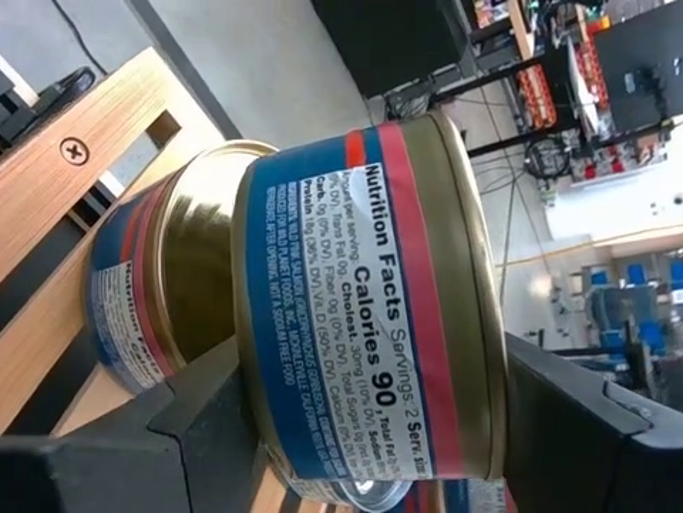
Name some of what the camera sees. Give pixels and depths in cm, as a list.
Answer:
- can (360, 305): 7.9 cm

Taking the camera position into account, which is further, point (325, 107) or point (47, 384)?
point (325, 107)

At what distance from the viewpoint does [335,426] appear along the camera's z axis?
0.084m

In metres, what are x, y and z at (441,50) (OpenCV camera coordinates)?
(0.474, -0.977, 2.203)

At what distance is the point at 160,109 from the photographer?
0.564ft

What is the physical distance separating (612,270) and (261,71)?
5.567 meters

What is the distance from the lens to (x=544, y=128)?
9.723 feet

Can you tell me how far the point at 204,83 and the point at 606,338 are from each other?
4981 millimetres

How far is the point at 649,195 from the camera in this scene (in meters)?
5.463

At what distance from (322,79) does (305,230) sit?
2275 mm

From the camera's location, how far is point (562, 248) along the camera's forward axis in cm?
599.1

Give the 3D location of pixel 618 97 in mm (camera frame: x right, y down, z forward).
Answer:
(1549, -889, 2612)

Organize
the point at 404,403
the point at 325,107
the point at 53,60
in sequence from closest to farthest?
the point at 404,403 < the point at 53,60 < the point at 325,107

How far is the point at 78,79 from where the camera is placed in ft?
0.953

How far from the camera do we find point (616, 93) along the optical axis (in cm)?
259.7

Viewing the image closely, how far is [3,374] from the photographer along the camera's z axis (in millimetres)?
114

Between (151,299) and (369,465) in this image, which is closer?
(369,465)

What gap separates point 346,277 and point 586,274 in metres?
6.656
